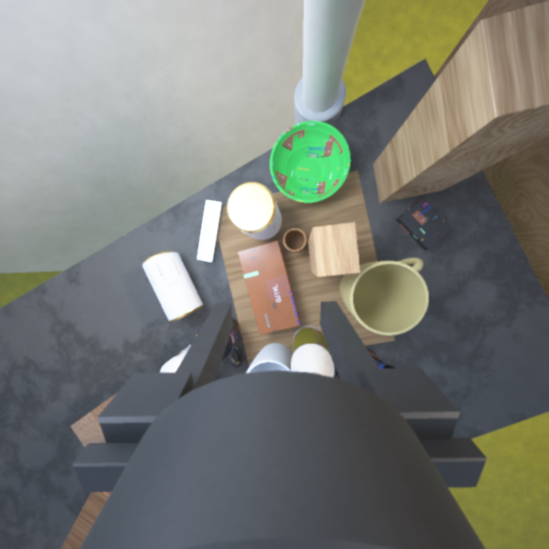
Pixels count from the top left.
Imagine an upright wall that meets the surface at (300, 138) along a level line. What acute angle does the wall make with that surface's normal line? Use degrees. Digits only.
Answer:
46
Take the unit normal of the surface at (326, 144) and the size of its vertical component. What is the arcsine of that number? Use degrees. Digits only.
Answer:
45
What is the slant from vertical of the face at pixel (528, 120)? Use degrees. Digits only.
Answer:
0
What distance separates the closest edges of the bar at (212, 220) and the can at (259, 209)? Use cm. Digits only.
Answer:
5
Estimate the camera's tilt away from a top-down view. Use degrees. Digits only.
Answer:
7
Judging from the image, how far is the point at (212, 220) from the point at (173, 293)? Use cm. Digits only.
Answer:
15
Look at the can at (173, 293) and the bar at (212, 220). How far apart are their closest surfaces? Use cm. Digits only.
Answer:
3
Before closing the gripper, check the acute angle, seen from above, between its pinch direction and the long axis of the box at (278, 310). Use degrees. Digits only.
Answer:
76
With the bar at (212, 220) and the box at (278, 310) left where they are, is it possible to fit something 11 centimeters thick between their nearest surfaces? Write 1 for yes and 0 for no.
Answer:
0
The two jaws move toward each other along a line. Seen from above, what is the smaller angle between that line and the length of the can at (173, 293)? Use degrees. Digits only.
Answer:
65
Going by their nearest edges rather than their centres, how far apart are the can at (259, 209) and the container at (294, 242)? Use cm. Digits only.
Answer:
2
